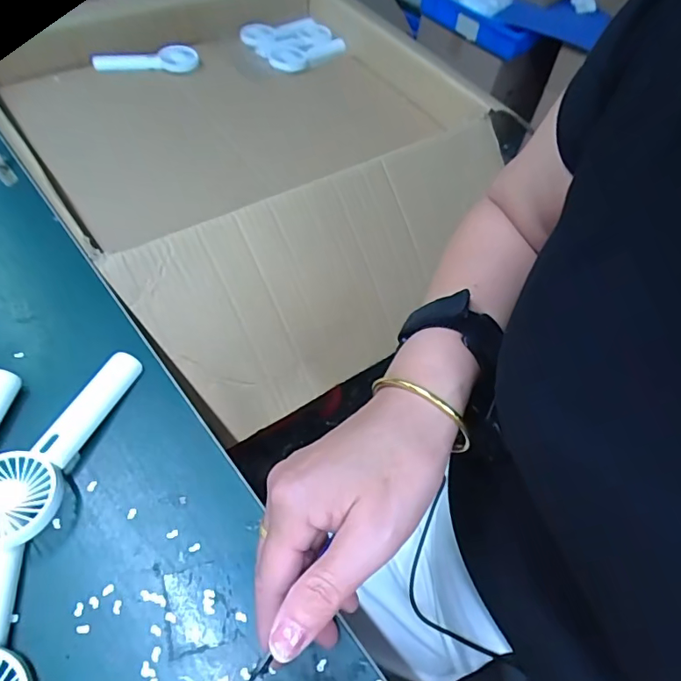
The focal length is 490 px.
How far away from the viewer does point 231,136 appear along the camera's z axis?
77.3 cm

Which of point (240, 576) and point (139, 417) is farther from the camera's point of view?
point (139, 417)

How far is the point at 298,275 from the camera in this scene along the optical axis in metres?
0.514

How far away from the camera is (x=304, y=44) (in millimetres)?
763

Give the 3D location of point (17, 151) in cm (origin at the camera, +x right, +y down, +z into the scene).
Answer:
(-32.5, -19.1, 49.4)

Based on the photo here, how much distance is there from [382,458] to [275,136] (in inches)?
27.01

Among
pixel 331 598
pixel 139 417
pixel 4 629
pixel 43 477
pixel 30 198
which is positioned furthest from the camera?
pixel 30 198

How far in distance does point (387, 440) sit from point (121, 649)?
19.3cm

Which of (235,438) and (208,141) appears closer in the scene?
(235,438)

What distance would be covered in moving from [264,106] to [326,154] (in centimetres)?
13.8

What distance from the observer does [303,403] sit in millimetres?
521

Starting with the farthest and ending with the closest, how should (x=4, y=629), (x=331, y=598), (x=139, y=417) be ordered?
(x=139, y=417) > (x=4, y=629) > (x=331, y=598)

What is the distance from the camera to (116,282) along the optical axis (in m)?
0.436

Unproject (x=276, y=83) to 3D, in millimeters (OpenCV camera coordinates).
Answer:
(-96, -388, 742)

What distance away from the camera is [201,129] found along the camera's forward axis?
2.459ft

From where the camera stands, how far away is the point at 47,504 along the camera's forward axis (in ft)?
0.957

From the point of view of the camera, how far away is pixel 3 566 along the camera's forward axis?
0.910 feet

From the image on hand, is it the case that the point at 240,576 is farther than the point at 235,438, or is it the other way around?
the point at 235,438

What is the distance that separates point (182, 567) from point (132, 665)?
5.3cm

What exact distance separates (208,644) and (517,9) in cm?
161.7

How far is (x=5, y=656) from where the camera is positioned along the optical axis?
258mm

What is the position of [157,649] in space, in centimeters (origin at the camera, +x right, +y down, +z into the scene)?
(-10.2, 17.2, 27.3)

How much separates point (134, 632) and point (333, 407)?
0.295 m
